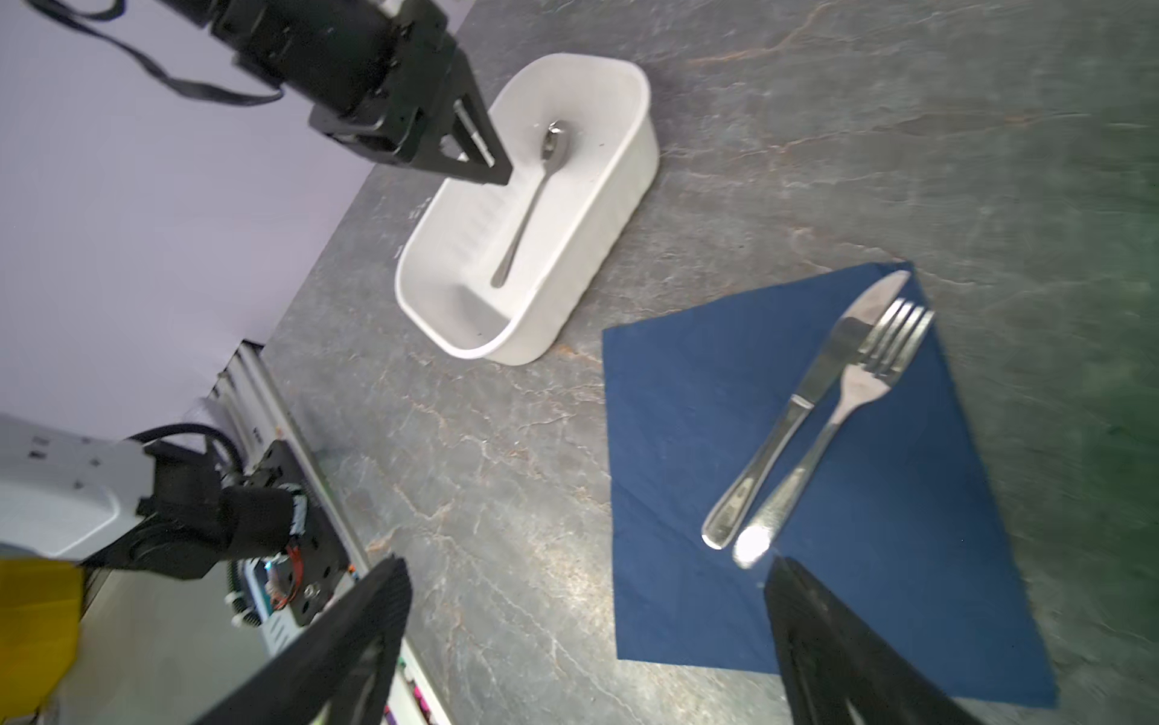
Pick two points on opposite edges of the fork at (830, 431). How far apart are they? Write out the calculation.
True size ≈ 17.3 cm
Opposite edges: (737, 565), (919, 305)
Size in pixels = √((919 − 737)² + (565 − 305)²) = 317 px
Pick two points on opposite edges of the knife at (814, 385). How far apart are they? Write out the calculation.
True size ≈ 18.7 cm
Opposite edges: (707, 545), (890, 273)
Size in pixels = √((890 − 707)² + (545 − 273)²) = 328 px
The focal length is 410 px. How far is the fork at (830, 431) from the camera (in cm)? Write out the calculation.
Depth = focal length × true size ÷ size in pixels = 410 × 17.3 ÷ 317 = 22.4 cm
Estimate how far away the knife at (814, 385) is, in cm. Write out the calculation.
Depth = focal length × true size ÷ size in pixels = 410 × 18.7 ÷ 328 = 23.4 cm
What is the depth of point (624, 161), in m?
0.290
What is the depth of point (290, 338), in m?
0.551
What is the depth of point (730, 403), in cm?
26.2
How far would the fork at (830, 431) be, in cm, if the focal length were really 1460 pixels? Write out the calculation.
Depth = focal length × true size ÷ size in pixels = 1460 × 17.3 ÷ 317 = 79.7 cm
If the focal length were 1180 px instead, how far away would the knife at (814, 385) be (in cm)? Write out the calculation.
Depth = focal length × true size ÷ size in pixels = 1180 × 18.7 ÷ 328 = 67.3 cm
